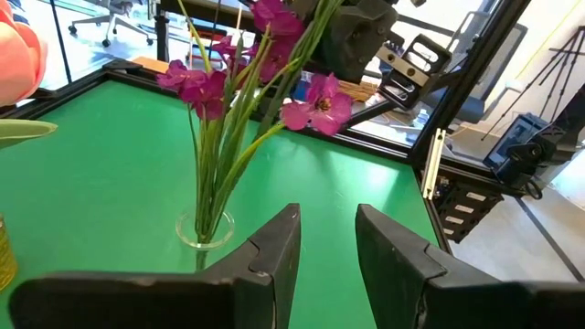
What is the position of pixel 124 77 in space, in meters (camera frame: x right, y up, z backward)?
(-0.384, 0.204, -0.661)

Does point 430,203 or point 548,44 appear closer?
point 430,203

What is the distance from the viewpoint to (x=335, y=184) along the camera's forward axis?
578 mm

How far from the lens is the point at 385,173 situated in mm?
655

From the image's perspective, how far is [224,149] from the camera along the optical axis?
0.224 metres

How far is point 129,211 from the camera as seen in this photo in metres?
0.405

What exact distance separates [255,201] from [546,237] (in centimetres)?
261.8

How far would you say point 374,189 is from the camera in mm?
598

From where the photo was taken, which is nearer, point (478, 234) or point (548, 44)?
point (478, 234)

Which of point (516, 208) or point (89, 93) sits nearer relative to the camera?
point (89, 93)

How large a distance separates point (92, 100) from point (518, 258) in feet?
7.901

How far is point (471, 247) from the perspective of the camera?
6.189 feet

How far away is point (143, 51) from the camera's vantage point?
2955 millimetres

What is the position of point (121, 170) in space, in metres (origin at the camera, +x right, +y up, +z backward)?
(-0.272, -0.004, -0.459)

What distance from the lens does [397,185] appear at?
63.1cm

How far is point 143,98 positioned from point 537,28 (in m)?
3.488

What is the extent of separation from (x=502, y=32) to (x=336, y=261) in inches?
19.57

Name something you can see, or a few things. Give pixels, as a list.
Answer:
- clear vase (205, 228)
